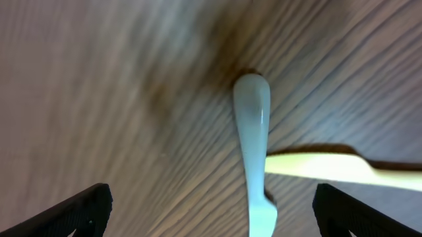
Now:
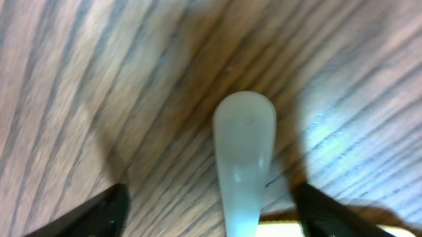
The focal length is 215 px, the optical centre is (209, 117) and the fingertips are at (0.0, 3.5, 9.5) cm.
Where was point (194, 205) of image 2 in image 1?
[219, 151]
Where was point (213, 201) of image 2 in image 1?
[234, 147]
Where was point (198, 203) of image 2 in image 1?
[222, 149]
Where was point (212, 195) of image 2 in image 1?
[233, 142]
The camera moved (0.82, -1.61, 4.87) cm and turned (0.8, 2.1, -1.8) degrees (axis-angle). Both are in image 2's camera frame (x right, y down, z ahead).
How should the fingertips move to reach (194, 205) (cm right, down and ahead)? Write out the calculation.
Same point in image 1: (219, 151)
Lens distortion: small
Without the rotation = (219, 151) rotated by (-0.8, -2.1, 1.8) degrees = (210, 154)
Shift in y = 154 - 205 = -51 px
Pixels from centre = 154 - 117 = 37 px
Depth = (focal length * move down - pixels from centre * move ahead) / shift = (215 * (-1.61) - 37 * 4.87) / (-51) = (-346.15 - 180.19) / (-51) = -526.34 / (-51) = 10.3 cm
Right of the camera = (x - centre x) * depth / focal length = (194 - 209) * 10.3 / 215 = -0.7 cm
Down from the camera = (y - centre y) * depth / focal length = (205 - 117) * 10.3 / 215 = 4.2 cm
Offset = (right, down, depth) - fingertips = (-0.7, 4.2, 10.3) - (0.0, 3.5, 9.5) = (-0.7, 0.7, 0.8) cm
Would the fingertips close on that exact spot? maybe
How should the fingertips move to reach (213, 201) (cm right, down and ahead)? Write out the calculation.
Same point in image 1: (234, 147)
Lens distortion: small
Without the rotation = (234, 147) rotated by (-0.8, -2.1, 1.8) degrees = (225, 151)
Shift in y = 151 - 201 = -50 px
Pixels from centre = 151 - 117 = 34 px
Depth = (focal length * move down - pixels from centre * move ahead) / shift = (215 * (-1.61) - 34 * 4.87) / (-50) = (-346.15 - 165.58) / (-50) = -511.73 / (-50) = 10.2 cm
Right of the camera = (x - centre x) * depth / focal length = (213 - 209) * 10.2 / 215 = 0.2 cm
Down from the camera = (y - centre y) * depth / focal length = (201 - 117) * 10.2 / 215 = 4.0 cm
Offset = (right, down, depth) - fingertips = (0.2, 4.0, 10.2) - (0.0, 3.5, 9.5) = (0.2, 0.5, 0.7) cm
Would the fingertips close on that exact spot? yes
